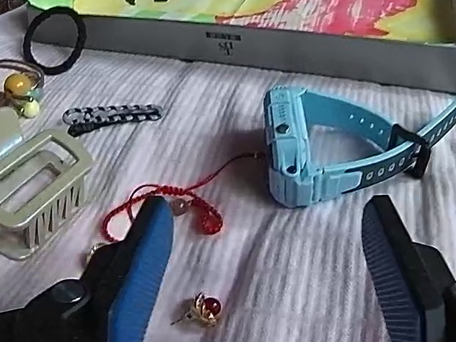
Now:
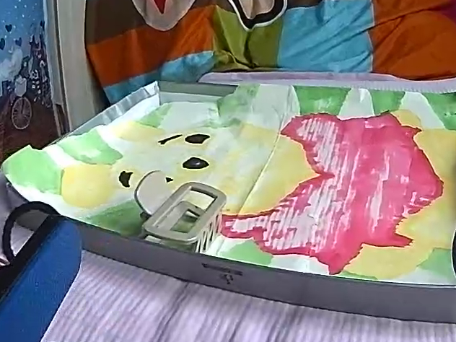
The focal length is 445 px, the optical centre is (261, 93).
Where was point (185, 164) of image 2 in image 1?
out of view
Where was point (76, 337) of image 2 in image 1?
[96, 103]
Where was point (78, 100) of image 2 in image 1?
out of view
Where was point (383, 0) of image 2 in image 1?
out of view
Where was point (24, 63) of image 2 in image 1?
out of view
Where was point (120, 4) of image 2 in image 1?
out of view
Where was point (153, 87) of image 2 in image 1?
out of view
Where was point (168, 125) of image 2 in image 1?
out of view
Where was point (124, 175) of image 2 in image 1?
out of view
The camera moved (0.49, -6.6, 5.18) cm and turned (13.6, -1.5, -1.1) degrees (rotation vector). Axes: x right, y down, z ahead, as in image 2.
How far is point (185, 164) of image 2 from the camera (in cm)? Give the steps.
Same point in image 1: out of view, so can't triangulate
Depth ≈ 38.7 cm
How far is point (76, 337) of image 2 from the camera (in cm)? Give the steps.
Same point in image 1: (96, 103)
Lens distortion: too large to triangulate
Depth ≈ 19.8 cm
